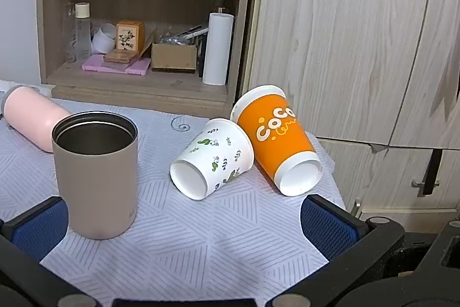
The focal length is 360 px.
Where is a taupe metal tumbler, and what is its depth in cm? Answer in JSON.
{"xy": [97, 173], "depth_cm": 28.2}
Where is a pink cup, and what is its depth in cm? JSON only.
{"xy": [34, 115], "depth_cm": 42.9}
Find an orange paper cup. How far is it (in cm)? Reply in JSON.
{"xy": [278, 140], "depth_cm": 40.8}
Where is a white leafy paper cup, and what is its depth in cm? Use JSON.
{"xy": [212, 166], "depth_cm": 37.2}
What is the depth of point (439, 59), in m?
0.682
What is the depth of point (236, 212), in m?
0.377
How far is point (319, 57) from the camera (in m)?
0.718
